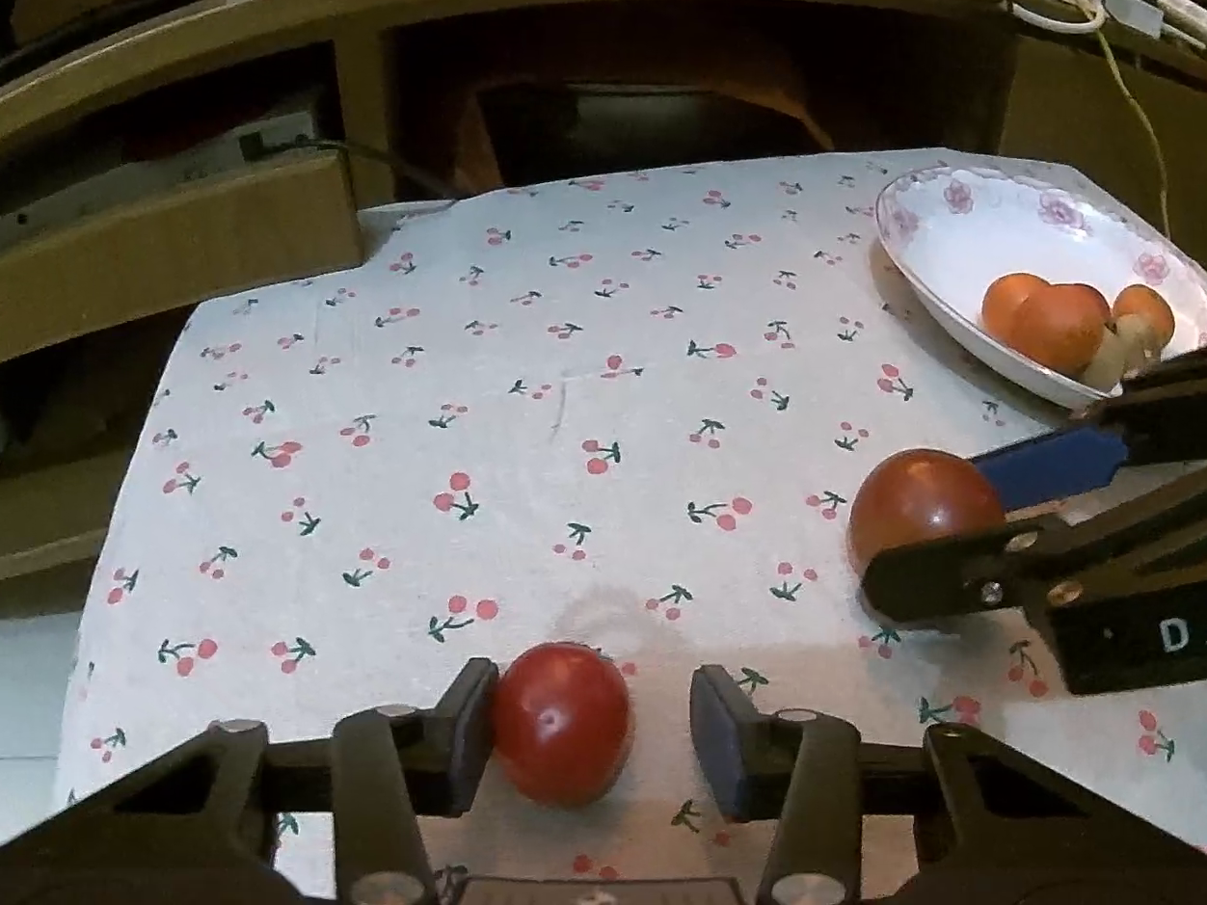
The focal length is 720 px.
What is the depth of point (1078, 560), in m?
0.112
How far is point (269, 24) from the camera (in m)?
0.228
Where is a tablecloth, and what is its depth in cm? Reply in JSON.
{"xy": [543, 382], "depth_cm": 24.7}
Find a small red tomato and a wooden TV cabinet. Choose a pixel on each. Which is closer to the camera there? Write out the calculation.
Small red tomato: pixel (561, 726), depth ≈ 13.5 cm
Wooden TV cabinet: pixel (493, 6), depth ≈ 27.4 cm
Compare the depths: 13.5 < 27.4
Answer: small red tomato
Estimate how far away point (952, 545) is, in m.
0.148
